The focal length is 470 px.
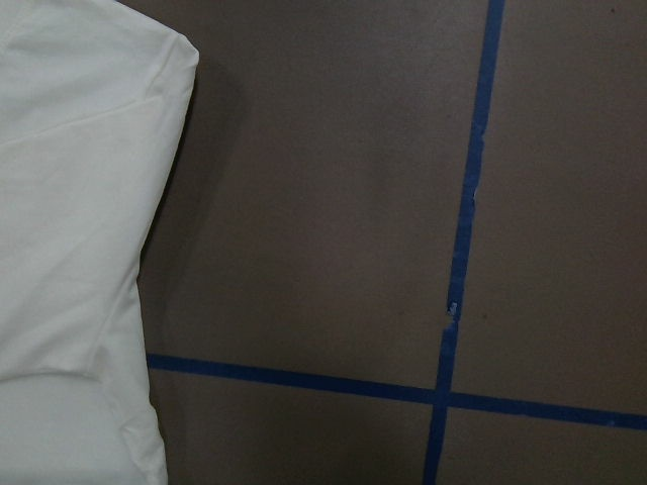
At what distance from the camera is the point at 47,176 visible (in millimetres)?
312

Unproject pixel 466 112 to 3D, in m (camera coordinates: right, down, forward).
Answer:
(0.093, -0.084, 0.307)

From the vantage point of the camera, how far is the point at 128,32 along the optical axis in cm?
31.2

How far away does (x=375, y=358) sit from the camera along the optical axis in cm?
30.9

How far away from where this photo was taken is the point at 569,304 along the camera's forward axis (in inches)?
12.03

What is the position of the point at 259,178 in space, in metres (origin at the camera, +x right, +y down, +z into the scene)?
(-0.044, -0.042, 0.311)

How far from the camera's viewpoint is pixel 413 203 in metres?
0.308

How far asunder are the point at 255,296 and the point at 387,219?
0.333 ft

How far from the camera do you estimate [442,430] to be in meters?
0.308

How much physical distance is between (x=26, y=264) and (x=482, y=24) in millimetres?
339

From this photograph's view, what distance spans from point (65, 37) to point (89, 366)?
0.220m

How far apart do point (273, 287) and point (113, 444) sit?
146mm

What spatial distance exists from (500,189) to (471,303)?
0.077 metres

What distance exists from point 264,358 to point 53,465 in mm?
156

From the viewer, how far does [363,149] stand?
309mm

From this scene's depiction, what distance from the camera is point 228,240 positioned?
0.311m

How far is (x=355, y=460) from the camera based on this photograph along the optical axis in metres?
0.309

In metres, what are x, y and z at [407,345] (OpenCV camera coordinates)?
(0.055, 0.069, 0.308)
